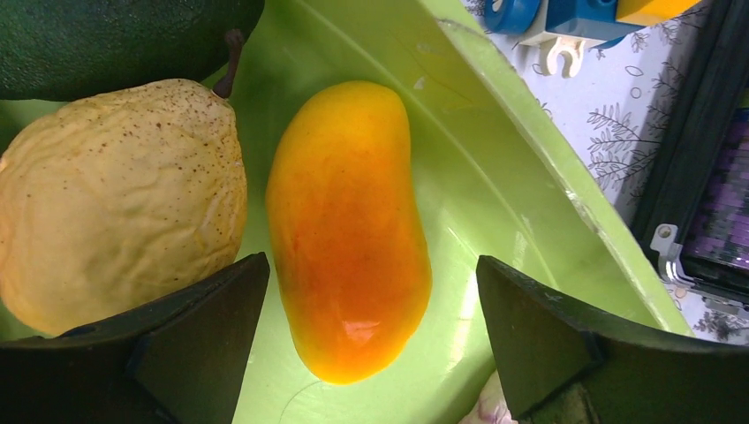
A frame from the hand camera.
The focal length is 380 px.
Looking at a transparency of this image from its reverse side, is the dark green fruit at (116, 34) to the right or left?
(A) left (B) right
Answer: (B) right
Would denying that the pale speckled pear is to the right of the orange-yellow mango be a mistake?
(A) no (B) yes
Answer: (A) no
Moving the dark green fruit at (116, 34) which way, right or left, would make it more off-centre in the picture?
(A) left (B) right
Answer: (A) left
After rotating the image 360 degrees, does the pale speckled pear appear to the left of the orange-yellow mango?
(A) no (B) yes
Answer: (B) yes
